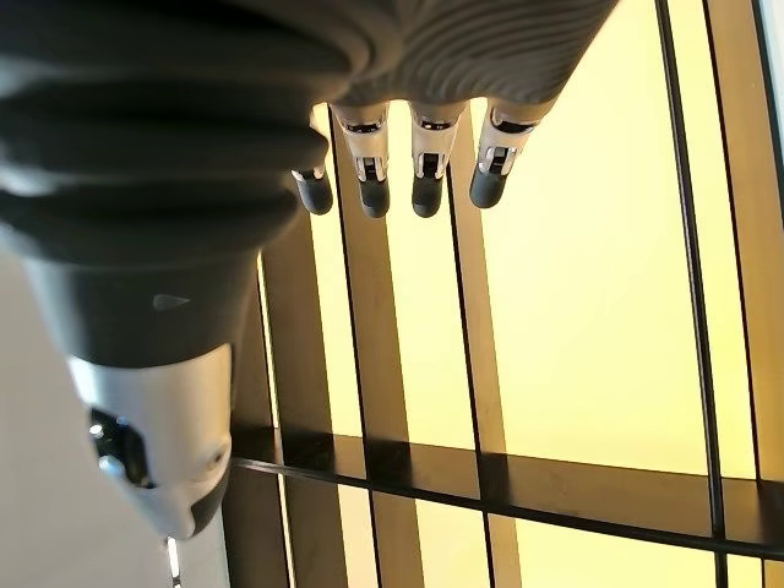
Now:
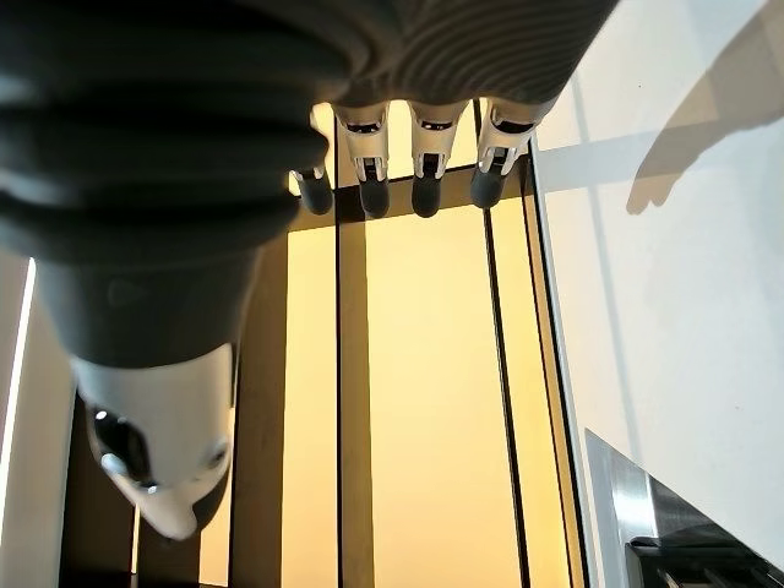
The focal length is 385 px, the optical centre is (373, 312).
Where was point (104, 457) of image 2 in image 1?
on the gripper
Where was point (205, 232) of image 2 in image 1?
on the gripper
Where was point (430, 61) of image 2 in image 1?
on the gripper
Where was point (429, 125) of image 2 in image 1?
on the gripper
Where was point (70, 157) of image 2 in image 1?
on the gripper
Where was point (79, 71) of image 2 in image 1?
on the gripper
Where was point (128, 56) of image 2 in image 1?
on the gripper
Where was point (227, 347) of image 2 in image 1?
on the gripper
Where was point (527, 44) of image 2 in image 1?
on the gripper
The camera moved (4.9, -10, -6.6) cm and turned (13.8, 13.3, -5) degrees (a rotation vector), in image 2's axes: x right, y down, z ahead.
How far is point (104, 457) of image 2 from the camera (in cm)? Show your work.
Same point in image 1: it moves with the camera, so can't triangulate
Depth by eye ≈ 7.3 cm
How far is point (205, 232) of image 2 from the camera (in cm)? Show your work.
Same point in image 1: it moves with the camera, so can't triangulate
Depth by eye ≈ 5.7 cm
